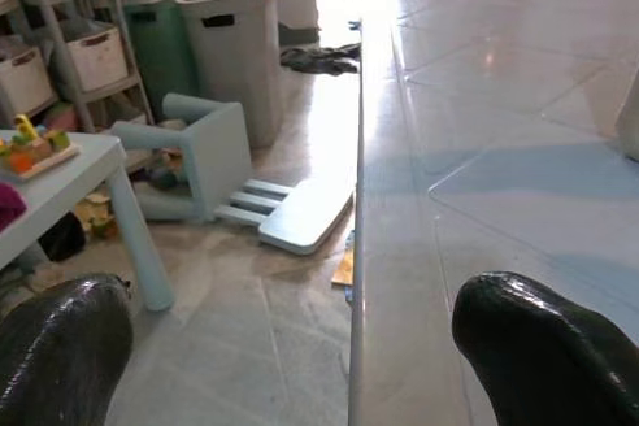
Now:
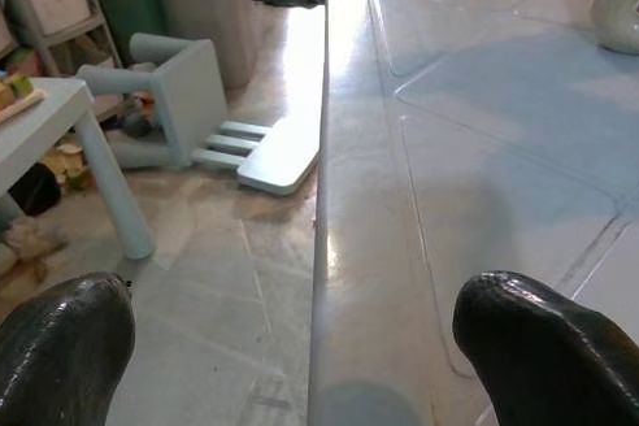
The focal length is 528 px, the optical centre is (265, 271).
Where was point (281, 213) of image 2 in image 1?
[300, 272]
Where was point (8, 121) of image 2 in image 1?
[44, 173]
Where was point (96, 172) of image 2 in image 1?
[122, 223]
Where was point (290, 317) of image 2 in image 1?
[304, 378]
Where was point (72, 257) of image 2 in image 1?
hidden
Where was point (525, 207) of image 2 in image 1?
hidden
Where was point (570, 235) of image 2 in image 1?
hidden
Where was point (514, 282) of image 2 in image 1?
on the gripper
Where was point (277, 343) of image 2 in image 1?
[290, 404]
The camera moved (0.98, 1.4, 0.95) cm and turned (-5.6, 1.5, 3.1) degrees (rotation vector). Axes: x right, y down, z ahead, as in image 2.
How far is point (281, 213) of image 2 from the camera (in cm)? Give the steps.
Match in image 1: (300, 272)
Lens distortion: small
Corrected for the turn = (300, 272) rotated by (5.6, -1.5, -3.1) degrees = (285, 219)
Parallax in y = 219 - 213 = 6 px, too small to triangulate
Depth ≈ 129.9 cm
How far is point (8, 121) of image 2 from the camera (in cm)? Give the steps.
Match in image 1: (44, 173)
Lens distortion: small
Corrected for the turn = (44, 173) rotated by (5.6, -1.5, -3.1) degrees = (16, 130)
Parallax in y = 130 - 121 = 9 px, too small to triangulate
Depth ≈ 92.5 cm
